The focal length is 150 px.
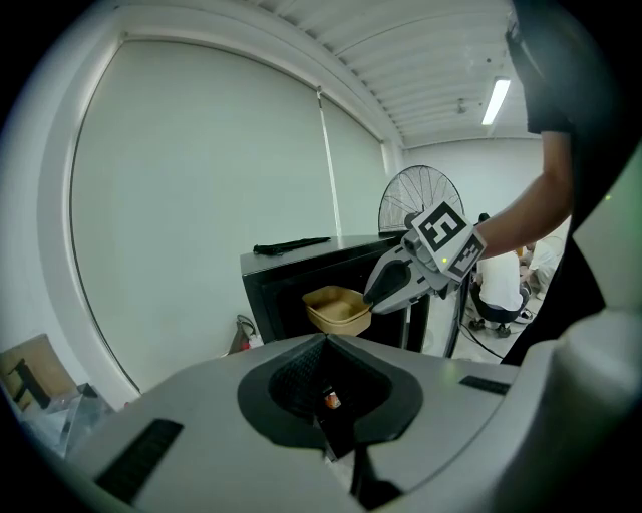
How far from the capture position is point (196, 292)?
64.0 cm

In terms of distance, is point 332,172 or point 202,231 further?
point 332,172

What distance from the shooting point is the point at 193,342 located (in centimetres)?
59.1

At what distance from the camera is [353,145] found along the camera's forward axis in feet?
5.71

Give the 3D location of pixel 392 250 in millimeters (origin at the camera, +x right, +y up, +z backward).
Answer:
(123, 11, -252)

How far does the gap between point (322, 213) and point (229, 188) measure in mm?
794

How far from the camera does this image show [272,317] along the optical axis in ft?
0.65

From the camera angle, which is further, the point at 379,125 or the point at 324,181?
the point at 379,125

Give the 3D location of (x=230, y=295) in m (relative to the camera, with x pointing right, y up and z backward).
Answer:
(-0.528, -0.217, -0.775)

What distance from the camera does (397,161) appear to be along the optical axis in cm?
264.1

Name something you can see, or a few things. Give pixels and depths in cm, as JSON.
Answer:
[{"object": "fan", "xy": [421, 201], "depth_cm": 96.6}, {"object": "container", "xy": [336, 309], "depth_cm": 36.3}, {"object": "fridge", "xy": [286, 276], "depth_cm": 20.3}]

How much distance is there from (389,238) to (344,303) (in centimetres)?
19.6

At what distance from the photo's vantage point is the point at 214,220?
0.71 meters

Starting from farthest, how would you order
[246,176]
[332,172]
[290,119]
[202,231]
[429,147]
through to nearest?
[429,147]
[332,172]
[290,119]
[246,176]
[202,231]

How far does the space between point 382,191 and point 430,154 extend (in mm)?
2128

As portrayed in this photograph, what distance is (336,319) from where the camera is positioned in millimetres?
323

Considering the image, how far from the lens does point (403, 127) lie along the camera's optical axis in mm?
2500

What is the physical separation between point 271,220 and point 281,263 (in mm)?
863
